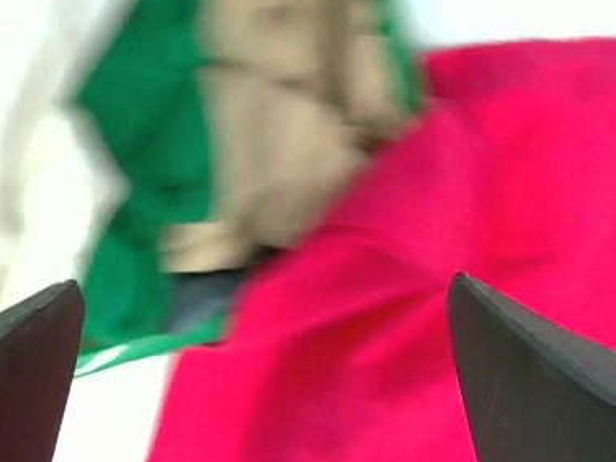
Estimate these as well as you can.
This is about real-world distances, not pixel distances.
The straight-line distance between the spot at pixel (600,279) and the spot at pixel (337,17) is 8.5 in.
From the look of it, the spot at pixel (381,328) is 12.3 in from the camera.
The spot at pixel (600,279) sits 14.2 in from the camera.
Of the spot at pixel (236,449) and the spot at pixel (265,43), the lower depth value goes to the spot at pixel (265,43).
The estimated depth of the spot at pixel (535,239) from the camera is 13.8 in.
